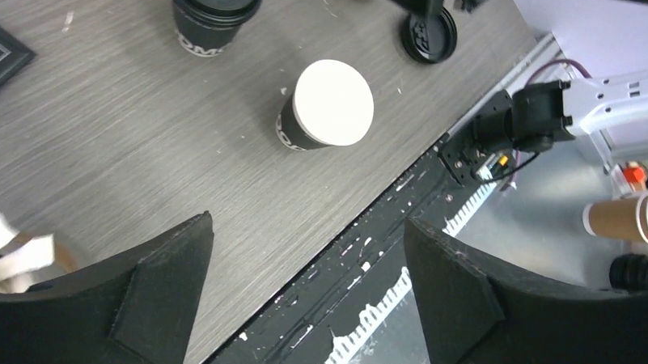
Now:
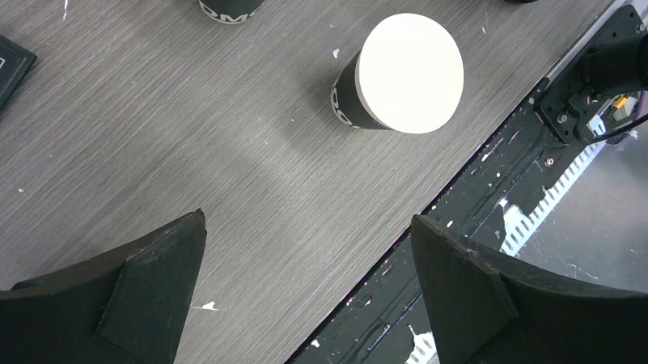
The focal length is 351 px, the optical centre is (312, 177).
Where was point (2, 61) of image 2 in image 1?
[5, 52]
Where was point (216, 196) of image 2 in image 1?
[170, 191]
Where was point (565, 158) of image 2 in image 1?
[461, 197]
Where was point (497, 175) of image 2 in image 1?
[409, 203]
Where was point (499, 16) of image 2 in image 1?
[412, 82]
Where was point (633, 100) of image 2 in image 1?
[512, 160]
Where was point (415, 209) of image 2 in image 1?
[340, 223]
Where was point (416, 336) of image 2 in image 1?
[335, 339]
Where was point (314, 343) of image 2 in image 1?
[242, 336]
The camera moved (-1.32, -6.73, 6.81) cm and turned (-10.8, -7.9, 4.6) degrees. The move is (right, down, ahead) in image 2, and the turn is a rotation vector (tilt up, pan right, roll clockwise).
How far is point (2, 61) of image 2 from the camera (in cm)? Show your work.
Match in image 1: (5, 52)
Lens distortion: small
Corrected for the turn = (5, 52) rotated by (10.8, 7.9, -4.6) degrees = (52, 13)
Parallax in x = 52 - 2 = 50 px
Pixels from centre = 52 - 312 = -260 px
Depth = (focal length · move right - pixels from centre · move ahead) / parallax = (351 · (-1.32) - (-260) · 6.81) / 50 = (-463.32 - (-1770.6)) / 50 = 1307.28 / 50 = 26.1 cm
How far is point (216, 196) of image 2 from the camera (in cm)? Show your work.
Match in image 1: (170, 191)
Lens distortion: small
Corrected for the turn = (170, 191) rotated by (10.8, 7.9, -4.6) degrees = (222, 134)
Parallax in y = 134 - 196 = -62 px
Pixels from centre = 134 - 177 = -43 px
Depth = (focal length · move down - pixels from centre · move ahead) / parallax = (351 · (-6.73) - (-43) · 6.81) / (-62) = (-2362.23 - (-292.83)) / (-62) = -2069.4 / (-62) = 33.4 cm
